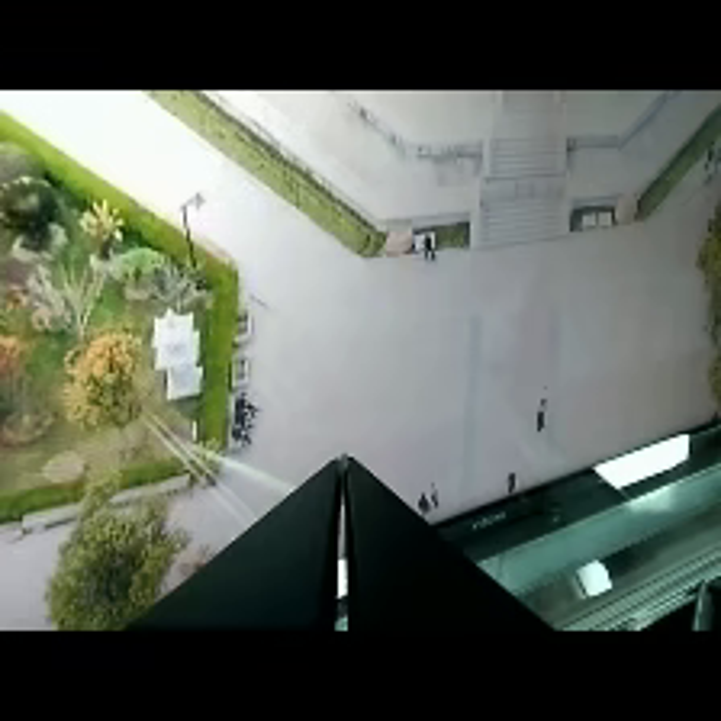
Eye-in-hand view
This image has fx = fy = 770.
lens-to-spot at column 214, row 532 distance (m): 0.390
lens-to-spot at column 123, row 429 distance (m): 0.345
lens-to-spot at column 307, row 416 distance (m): 0.398
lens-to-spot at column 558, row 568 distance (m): 0.541
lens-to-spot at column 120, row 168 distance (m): 0.310
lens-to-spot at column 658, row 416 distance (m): 0.554
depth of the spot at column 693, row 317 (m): 0.541
